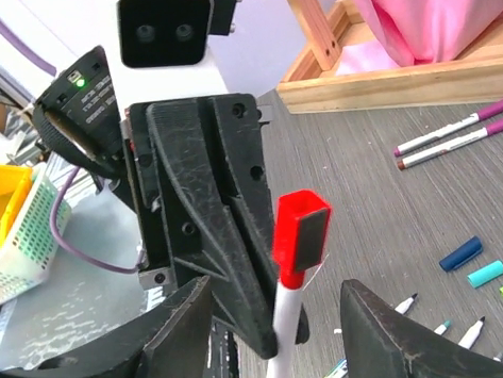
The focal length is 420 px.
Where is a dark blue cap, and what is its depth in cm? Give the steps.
Location: (465, 252)
Endpoints: (444, 268), (480, 242)
Apparent size = sqrt((480 - 444)**2 + (268 - 242)**2) = 44 px
Actual size ~ 4.1 cm
Distance = focal length * actual size / apparent size = 420 * 4.1 / 44 = 39.1 cm
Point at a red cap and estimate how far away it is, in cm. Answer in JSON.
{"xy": [302, 223], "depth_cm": 12.0}
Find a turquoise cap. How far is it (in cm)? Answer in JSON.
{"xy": [496, 268], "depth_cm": 35.6}
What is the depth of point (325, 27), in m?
0.666
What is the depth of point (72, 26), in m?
0.710
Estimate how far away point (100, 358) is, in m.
0.076
